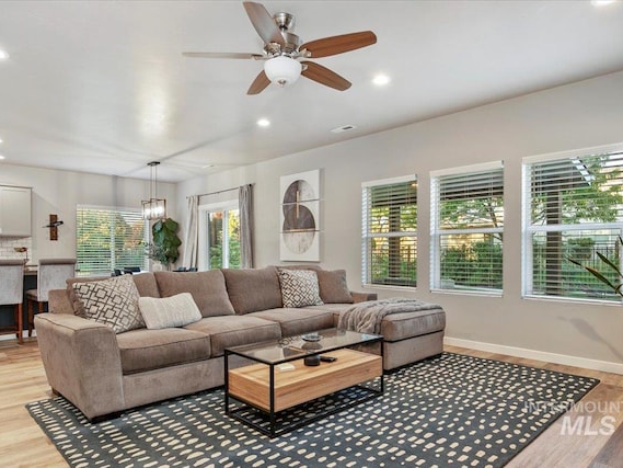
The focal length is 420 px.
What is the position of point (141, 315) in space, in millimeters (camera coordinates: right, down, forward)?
(-1368, 653, 3415)

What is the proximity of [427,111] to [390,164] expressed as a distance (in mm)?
932

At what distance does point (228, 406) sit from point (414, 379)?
5.18 feet

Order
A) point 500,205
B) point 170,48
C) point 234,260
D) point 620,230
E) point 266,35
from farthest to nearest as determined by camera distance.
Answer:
point 234,260 > point 500,205 > point 620,230 > point 170,48 > point 266,35

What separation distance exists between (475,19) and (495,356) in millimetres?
3150

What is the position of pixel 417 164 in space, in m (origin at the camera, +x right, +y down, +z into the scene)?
(1.30, -0.85, 5.22)

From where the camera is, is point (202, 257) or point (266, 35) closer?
point (266, 35)

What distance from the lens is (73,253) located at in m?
8.00

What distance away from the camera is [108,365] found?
8.90 ft

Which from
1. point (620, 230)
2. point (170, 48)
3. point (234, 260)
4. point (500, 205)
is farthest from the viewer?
point (234, 260)

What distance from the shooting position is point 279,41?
100 inches

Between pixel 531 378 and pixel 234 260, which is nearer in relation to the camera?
pixel 531 378

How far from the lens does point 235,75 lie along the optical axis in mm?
3742

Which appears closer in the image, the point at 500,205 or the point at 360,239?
the point at 500,205

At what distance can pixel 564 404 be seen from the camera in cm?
297

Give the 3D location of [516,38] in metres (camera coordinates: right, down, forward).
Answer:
(1.49, -1.42, 3.10)

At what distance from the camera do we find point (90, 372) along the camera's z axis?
264 cm

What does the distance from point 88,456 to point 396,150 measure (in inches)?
178

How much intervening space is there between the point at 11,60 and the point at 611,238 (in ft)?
17.4

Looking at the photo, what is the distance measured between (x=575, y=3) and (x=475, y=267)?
2.78 metres

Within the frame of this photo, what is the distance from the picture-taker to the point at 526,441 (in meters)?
2.41

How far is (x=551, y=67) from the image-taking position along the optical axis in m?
3.62

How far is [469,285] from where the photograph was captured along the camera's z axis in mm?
4820
